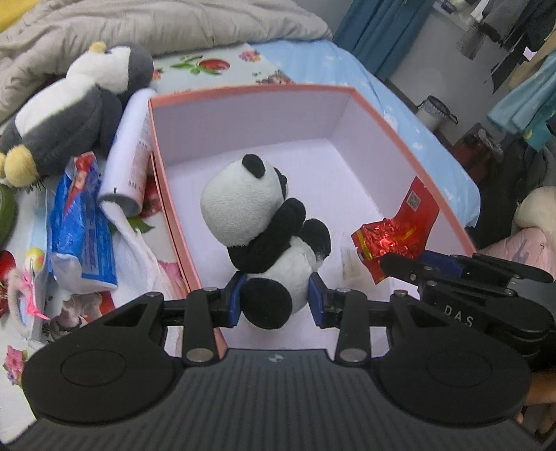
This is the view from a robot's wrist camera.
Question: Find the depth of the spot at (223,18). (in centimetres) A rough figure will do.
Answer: 49 centimetres

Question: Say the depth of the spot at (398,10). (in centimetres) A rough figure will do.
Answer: 137 centimetres

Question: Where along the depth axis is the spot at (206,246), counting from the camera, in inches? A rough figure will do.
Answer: 12 inches

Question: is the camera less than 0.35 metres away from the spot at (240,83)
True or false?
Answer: false

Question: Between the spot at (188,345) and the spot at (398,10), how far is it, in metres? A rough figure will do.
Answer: 2.33 metres

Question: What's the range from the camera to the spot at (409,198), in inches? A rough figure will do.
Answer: 8 inches

